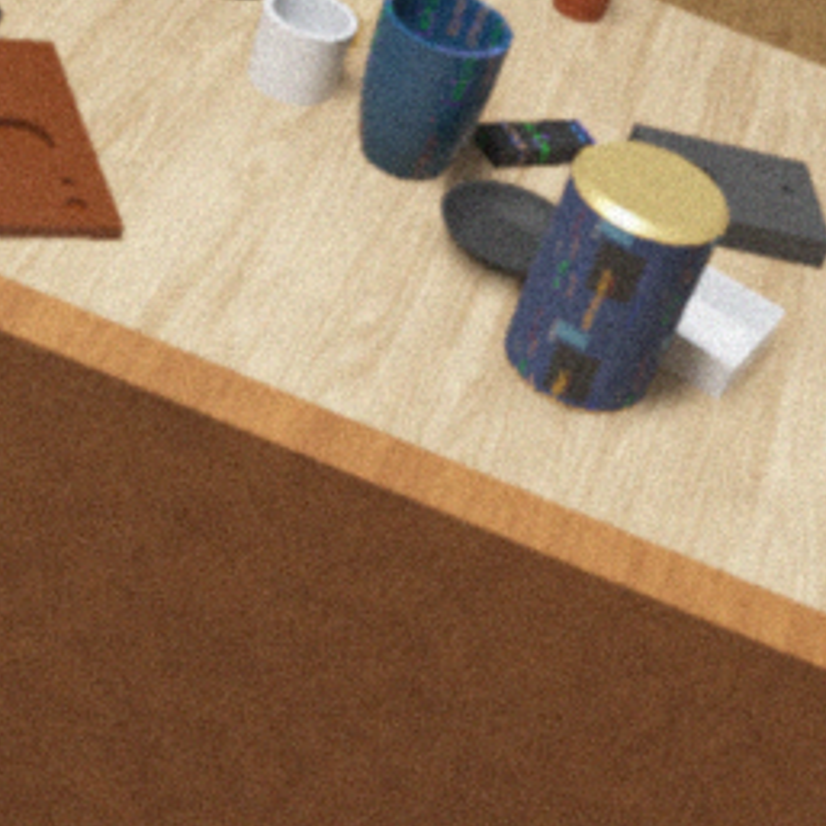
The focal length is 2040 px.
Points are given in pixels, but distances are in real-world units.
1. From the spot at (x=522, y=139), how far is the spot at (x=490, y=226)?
79 millimeters
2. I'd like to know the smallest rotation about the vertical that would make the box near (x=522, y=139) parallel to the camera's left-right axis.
27°
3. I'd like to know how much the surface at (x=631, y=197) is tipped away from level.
2°
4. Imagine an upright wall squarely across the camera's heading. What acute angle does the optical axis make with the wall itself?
52°
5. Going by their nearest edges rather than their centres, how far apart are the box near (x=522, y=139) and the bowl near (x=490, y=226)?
36 millimeters
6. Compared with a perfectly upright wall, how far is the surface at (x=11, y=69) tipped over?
90°
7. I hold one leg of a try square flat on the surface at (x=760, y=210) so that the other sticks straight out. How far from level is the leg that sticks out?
89°
